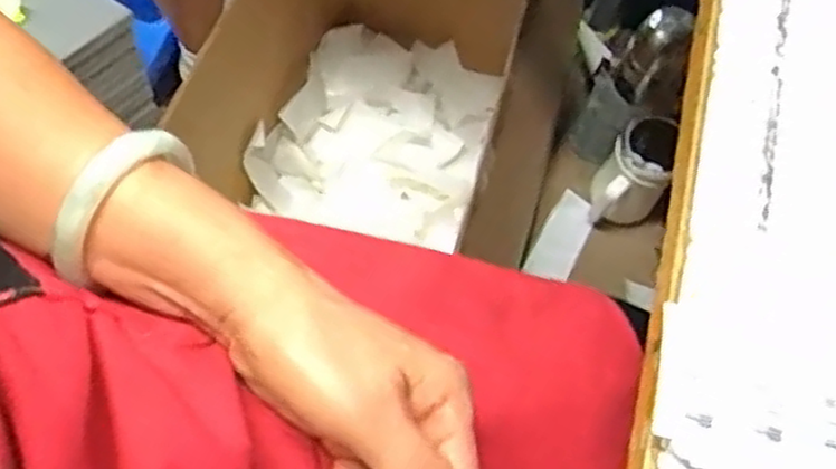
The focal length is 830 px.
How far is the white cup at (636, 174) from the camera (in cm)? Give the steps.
Edge pixels: (659, 117), (594, 223)
Physical span ~ 14.3 cm
Apparent span = sqrt((659 - 594)**2 + (223 - 117)**2) = 124 px
Distance = focal length * physical span / apparent span = 830 * 14.3 / 124 = 95.7 cm
